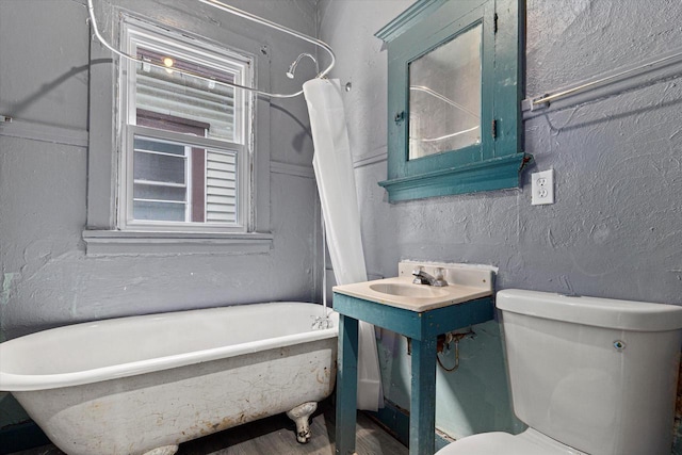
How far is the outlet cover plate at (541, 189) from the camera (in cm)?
114.8
